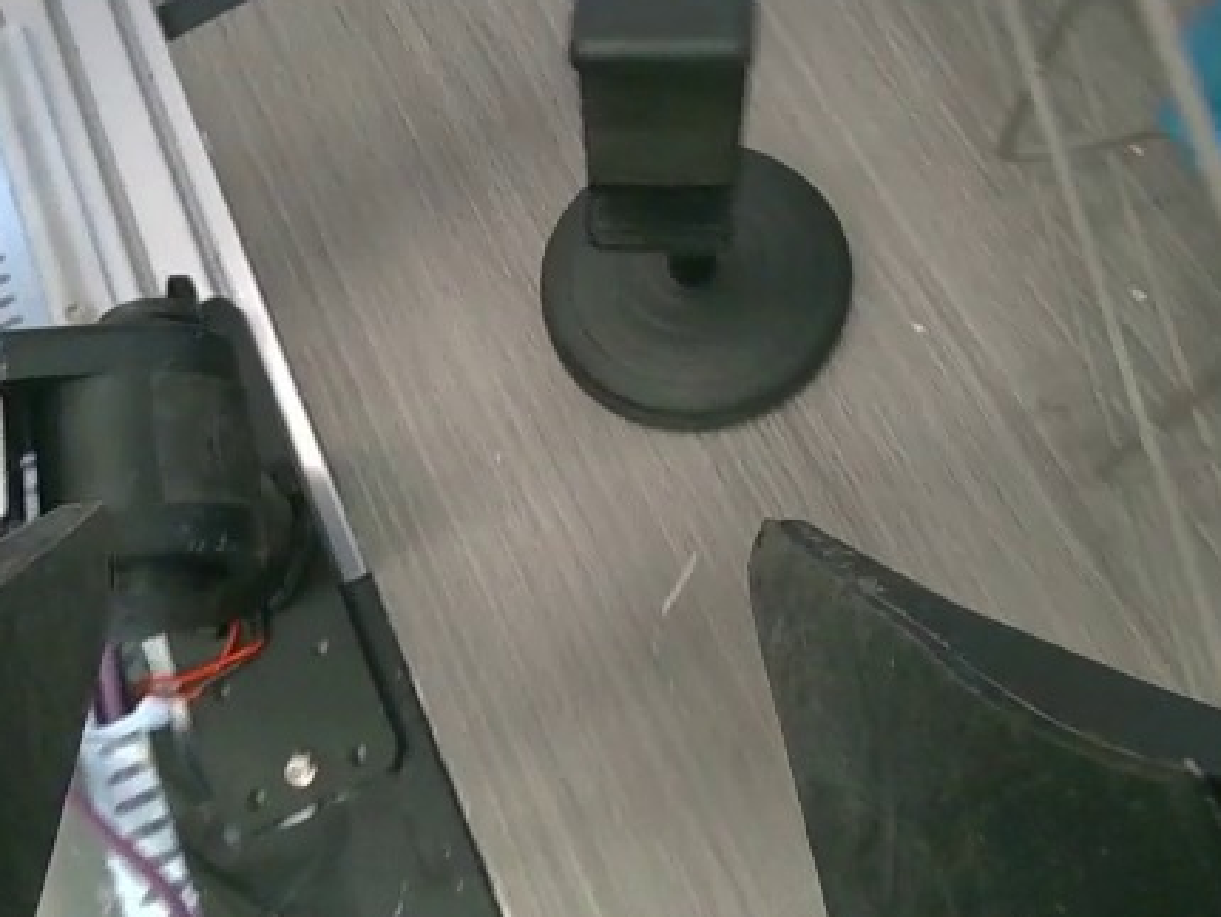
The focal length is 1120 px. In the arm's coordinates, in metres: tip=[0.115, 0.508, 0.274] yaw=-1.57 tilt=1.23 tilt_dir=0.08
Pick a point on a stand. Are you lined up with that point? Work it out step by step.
Stand: pixel (748, 316)
Where the gripper would land if lowered straight down: (606, 713)
Error right in the image ≈ 0.058 m
Error up in the image ≈ 0.133 m
Image right, in the arm's axes = (cos(yaw), sin(yaw)) = (cos(-1.57), sin(-1.57)) = (0.001, -1.000)
Image up, in the arm's axes = (-sin(yaw), cos(yaw)) = (1.000, 0.001)
Move = error right · image right + error up · image up = 0.058 · (0.001, -1.000) + 0.133 · (1.000, 0.001) = (0.133, -0.058) m
Goal = tip + move = (0.115, 0.508) + (0.133, -0.058) = (0.248, 0.450) m
Length of the move = √(0.133² + (-0.058)²) = 0.145 m
Lined up (within 0.02 m)? 0.145 ≥ 0.02, so no
